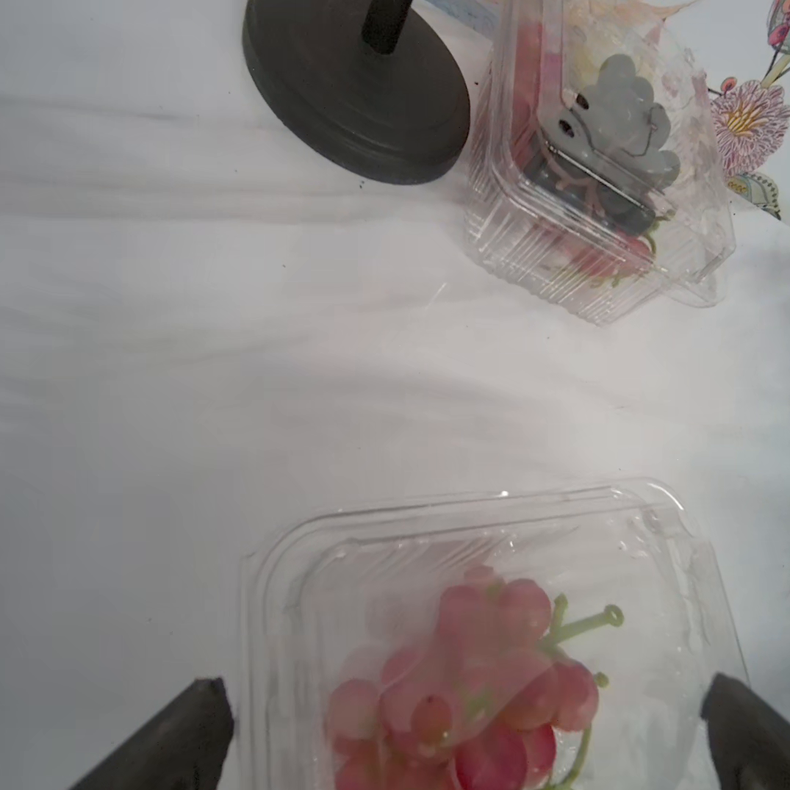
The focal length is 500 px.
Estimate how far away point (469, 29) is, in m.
0.314
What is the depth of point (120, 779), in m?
0.069
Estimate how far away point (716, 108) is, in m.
0.374
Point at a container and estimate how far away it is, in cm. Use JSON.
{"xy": [600, 200], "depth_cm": 20.4}
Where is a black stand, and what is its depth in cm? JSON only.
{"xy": [355, 71], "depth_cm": 22.3}
